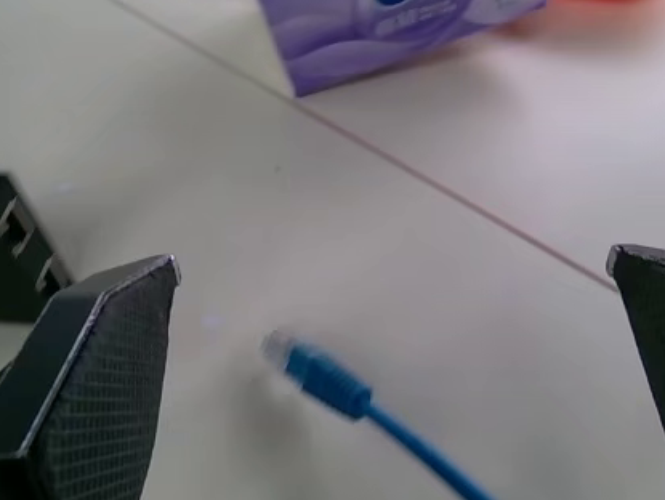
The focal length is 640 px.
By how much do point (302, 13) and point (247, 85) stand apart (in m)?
0.057

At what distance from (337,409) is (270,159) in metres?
0.136

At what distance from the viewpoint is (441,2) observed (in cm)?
29.9

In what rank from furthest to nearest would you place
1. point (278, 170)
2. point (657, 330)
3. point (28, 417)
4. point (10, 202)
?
point (278, 170), point (10, 202), point (657, 330), point (28, 417)

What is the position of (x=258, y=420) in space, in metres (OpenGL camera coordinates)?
(-0.023, -0.052, -0.192)

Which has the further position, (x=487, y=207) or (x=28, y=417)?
(x=487, y=207)

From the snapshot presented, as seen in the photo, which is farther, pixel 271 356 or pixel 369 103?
pixel 369 103

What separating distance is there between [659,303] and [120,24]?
36.0cm

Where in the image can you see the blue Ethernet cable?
[455, 478]

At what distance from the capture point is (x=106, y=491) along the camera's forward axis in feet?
0.227

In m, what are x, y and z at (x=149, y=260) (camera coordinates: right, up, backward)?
(-0.028, -0.002, -0.095)

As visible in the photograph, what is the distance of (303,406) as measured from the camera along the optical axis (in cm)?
19.6

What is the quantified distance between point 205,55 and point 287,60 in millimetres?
73

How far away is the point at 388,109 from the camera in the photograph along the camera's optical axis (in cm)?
30.5

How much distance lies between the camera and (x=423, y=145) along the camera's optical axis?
11.28 inches

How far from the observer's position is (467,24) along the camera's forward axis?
0.311 meters

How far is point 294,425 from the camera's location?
191 millimetres

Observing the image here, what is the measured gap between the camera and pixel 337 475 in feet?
0.590
